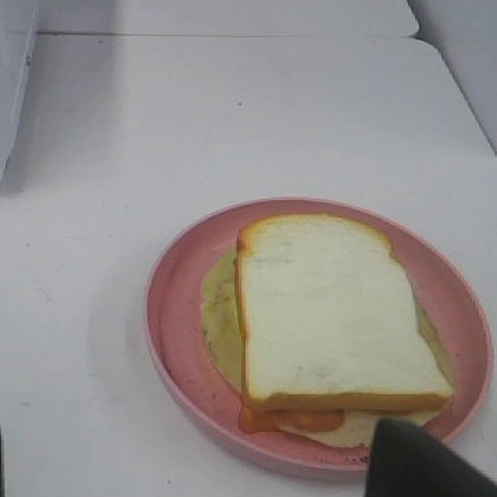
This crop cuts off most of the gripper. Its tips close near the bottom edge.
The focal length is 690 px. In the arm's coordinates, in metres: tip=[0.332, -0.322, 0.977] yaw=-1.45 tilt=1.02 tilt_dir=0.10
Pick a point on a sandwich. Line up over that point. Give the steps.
Sandwich: pixel (333, 329)
Going straight down, the gripper lands: below the picture
Gap right in the picture ≈ 0.097 m
Gap up in the picture ≈ 0.172 m
Picture right, in the arm's axes = (cos(yaw), sin(yaw)) = (cos(-1.45), sin(-1.45)) = (0.121, -0.993)
Picture up, in the arm's axes = (-sin(yaw), cos(yaw)) = (0.993, 0.121)
Move = gap right × picture right + gap up × picture up = 0.097 × (0.121, -0.993) + 0.172 × (0.993, 0.121) = (0.183, -0.076) m
New position = tip + move = (0.332, -0.322) + (0.183, -0.076) = (0.515, -0.398) m
Length of the move = √(0.183² + (-0.076)²) = 0.198 m
Lined up to begin with (within 0.02 m)? 0.198 ≥ 0.02, so no
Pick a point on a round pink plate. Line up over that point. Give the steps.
Round pink plate: pixel (175, 318)
Going straight down, the gripper lands: below the picture
Gap right in the picture ≈ 0.010 m
Gap up in the picture ≈ 0.209 m
Picture right, in the arm's axes = (cos(yaw), sin(yaw)) = (cos(-1.45), sin(-1.45)) = (0.121, -0.993)
Picture up, in the arm's axes = (-sin(yaw), cos(yaw)) = (0.993, 0.121)
Move = gap right × picture right + gap up × picture up = 0.010 × (0.121, -0.993) + 0.209 × (0.993, 0.121) = (0.209, 0.015) m
New position = tip + move = (0.332, -0.322) + (0.209, 0.015) = (0.541, -0.307) m
Length of the move = √(0.209² + 0.015²) = 0.210 m
Lined up to begin with (within 0.02 m)? 0.210 ≥ 0.02, so no
